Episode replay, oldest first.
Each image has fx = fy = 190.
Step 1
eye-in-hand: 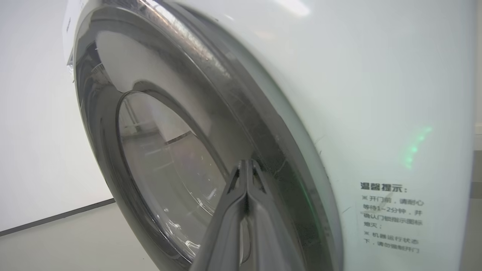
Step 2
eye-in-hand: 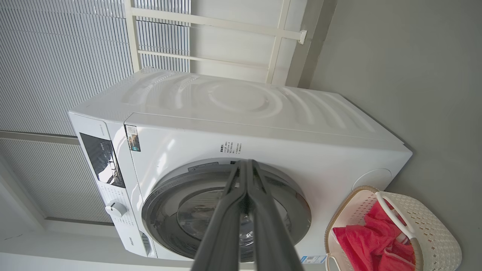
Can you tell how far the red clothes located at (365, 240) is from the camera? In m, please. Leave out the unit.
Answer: 0.410
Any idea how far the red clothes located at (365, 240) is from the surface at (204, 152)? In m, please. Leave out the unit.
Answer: 0.419
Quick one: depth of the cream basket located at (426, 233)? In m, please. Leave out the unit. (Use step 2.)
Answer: 0.332
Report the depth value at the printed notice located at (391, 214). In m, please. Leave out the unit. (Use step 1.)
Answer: 0.101
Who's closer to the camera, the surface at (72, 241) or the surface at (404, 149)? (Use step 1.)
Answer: surface at (404, 149)
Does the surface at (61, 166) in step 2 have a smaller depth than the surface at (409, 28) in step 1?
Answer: no
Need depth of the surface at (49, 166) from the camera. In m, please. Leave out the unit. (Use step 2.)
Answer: 1.560
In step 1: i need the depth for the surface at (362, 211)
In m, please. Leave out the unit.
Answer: 0.112
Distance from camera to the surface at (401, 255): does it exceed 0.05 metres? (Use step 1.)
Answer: yes
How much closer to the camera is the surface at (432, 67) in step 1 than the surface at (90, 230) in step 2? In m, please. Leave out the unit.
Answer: 1.835
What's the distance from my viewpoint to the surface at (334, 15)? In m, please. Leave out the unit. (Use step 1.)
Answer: 0.091
